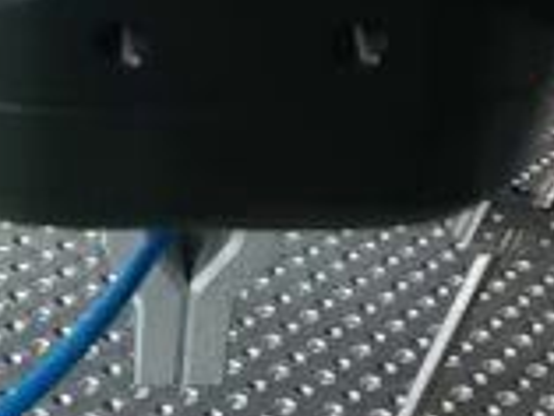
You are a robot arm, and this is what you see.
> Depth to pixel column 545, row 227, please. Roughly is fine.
0.36m.
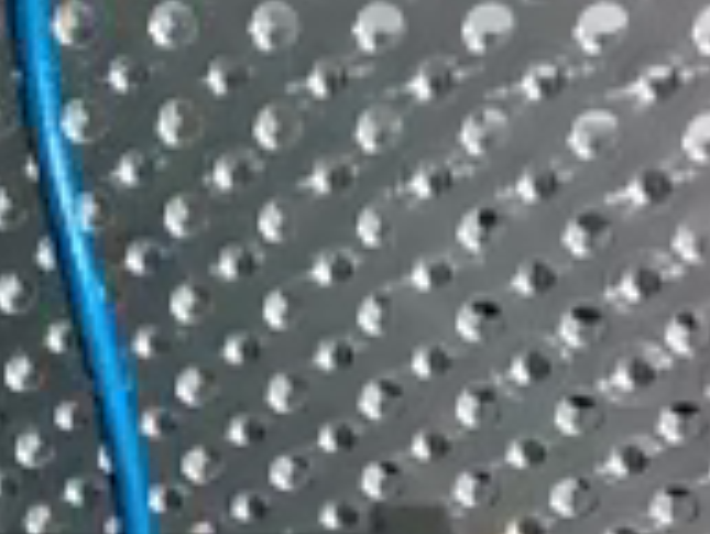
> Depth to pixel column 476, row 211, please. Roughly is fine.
0.33m.
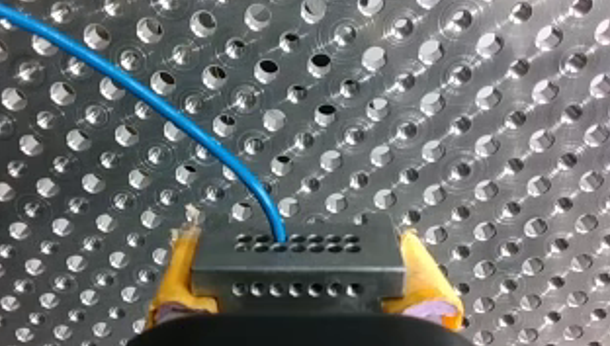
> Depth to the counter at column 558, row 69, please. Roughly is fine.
0.22m.
